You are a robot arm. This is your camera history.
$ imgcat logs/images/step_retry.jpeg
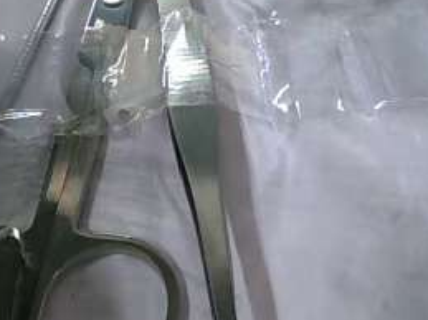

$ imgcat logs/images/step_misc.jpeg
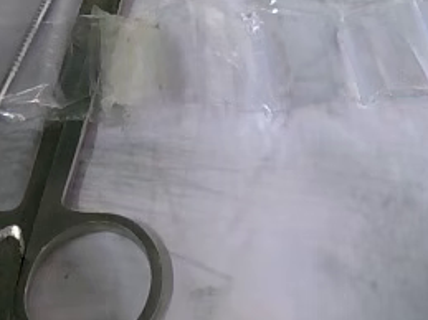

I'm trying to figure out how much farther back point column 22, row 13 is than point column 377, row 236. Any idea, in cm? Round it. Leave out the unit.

4

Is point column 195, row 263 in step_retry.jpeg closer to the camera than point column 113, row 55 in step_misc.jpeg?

Yes

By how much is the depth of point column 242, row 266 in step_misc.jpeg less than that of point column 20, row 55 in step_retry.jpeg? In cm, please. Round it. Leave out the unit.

4

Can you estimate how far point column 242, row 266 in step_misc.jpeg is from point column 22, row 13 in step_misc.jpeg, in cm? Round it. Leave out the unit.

8

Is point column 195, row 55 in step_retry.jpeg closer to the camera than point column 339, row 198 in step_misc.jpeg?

No

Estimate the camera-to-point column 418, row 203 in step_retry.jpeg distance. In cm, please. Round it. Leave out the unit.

11

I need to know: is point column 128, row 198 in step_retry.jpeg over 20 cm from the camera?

No

